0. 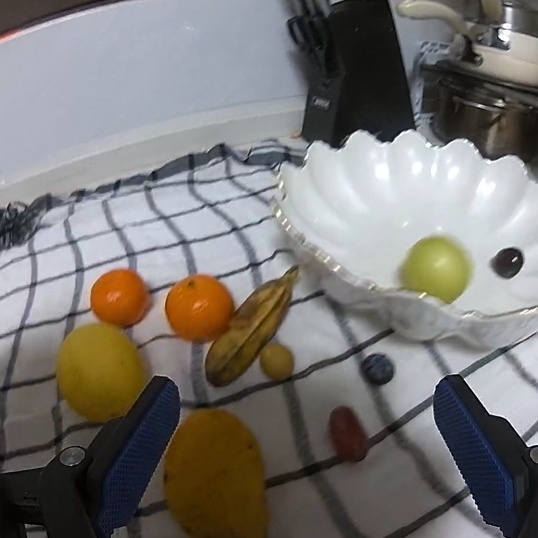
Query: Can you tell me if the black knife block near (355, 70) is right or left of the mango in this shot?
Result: right
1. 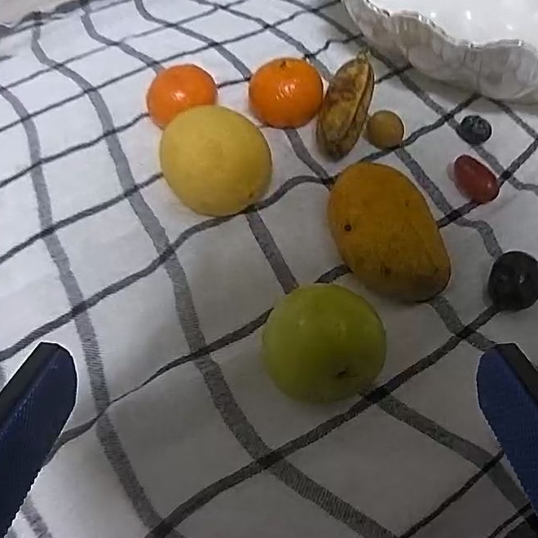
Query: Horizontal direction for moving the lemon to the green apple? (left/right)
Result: right
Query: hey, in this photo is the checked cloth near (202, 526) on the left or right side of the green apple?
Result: left
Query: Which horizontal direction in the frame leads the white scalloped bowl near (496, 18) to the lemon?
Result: left
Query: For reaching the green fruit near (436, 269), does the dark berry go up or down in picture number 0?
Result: up
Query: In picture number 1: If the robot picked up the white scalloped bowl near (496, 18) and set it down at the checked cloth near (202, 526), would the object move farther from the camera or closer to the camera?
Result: closer
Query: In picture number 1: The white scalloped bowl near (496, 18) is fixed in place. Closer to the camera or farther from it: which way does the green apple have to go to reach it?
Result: farther
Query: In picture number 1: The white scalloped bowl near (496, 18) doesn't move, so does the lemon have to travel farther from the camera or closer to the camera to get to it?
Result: farther
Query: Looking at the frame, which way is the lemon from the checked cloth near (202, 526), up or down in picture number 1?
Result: up
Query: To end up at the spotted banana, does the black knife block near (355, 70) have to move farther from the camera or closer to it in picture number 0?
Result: closer
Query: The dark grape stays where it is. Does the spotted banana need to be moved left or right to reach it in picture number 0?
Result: right
